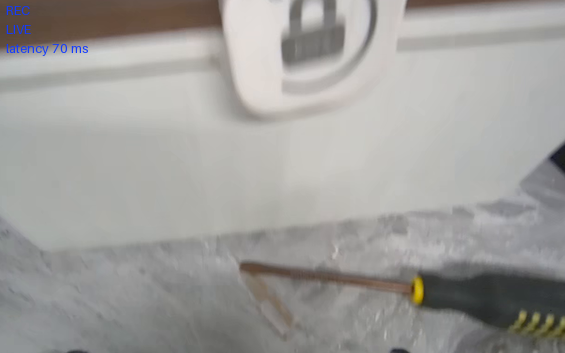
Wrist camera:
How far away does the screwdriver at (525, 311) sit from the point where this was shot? Looking through the camera, the screwdriver at (525, 311) is about 168 millimeters away.
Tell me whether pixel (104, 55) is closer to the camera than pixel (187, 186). Yes.
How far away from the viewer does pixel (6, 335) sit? In this image, the depth of pixel (6, 335) is roughly 155 millimeters.
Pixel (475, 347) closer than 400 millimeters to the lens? Yes.
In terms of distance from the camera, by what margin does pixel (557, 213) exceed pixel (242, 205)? The depth of pixel (557, 213) exceeds that of pixel (242, 205) by 64 millimeters.
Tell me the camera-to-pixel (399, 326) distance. Looking through the camera, pixel (399, 326) is about 180 millimeters away.
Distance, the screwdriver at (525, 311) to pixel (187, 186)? The vector from the screwdriver at (525, 311) to pixel (187, 186) has a length of 174 millimeters.
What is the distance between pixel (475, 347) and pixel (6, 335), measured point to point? The segment joining pixel (475, 347) and pixel (6, 335) has a length of 259 millimeters.
